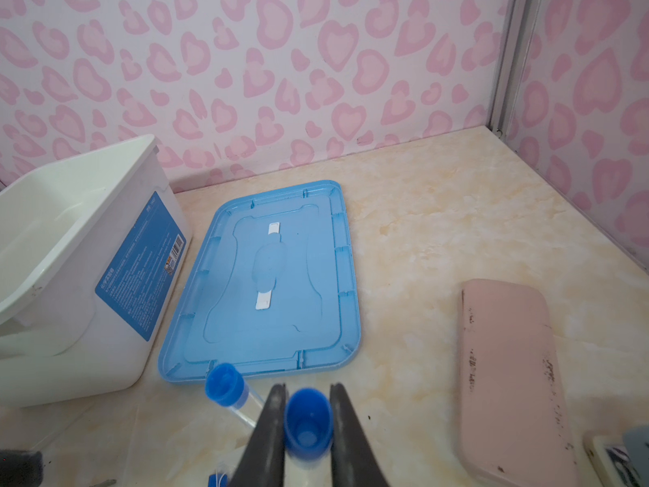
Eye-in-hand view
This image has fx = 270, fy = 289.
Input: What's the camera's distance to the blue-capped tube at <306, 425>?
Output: 0.086 m
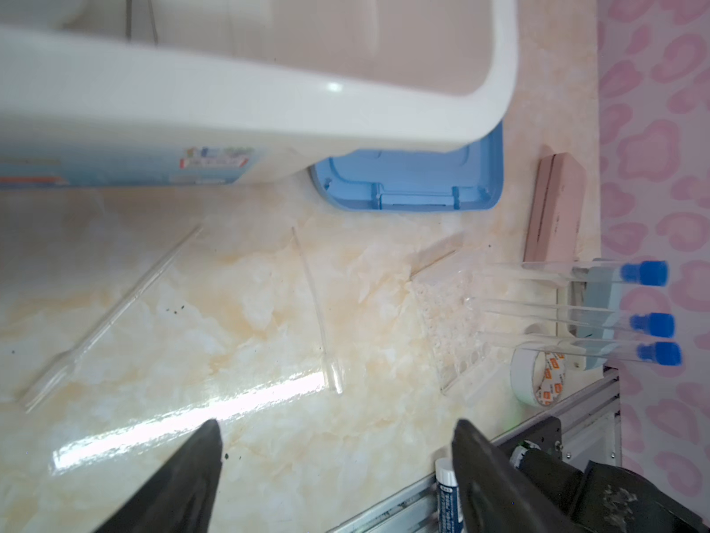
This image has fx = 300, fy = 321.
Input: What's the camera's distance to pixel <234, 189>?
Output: 0.219 m
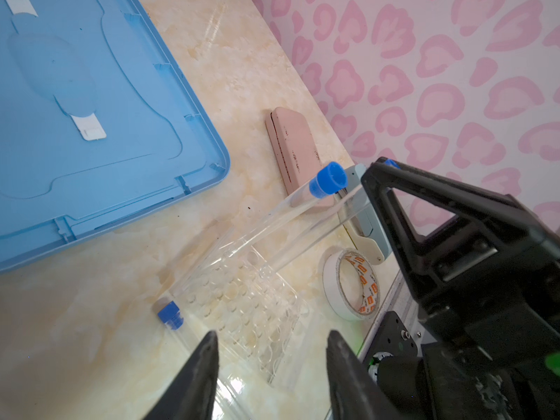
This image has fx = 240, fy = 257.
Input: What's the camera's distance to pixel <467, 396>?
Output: 0.203 m
